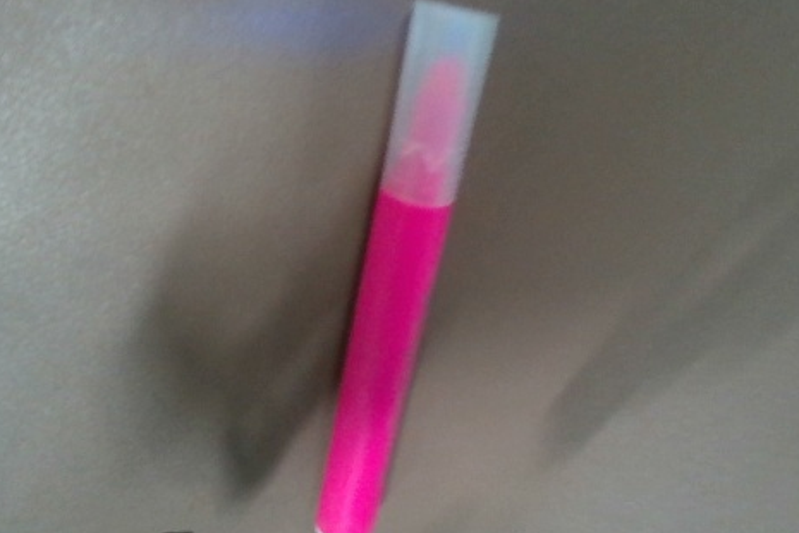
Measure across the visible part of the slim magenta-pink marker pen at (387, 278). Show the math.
Actual size ≈ 1.6 cm
Edge pixels: (361, 272), (431, 289)
Apparent size = √((431 - 361)² + (289 - 272)²) = 72 px
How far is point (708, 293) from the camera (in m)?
0.165
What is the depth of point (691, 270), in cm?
16.1
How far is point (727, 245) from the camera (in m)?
0.159
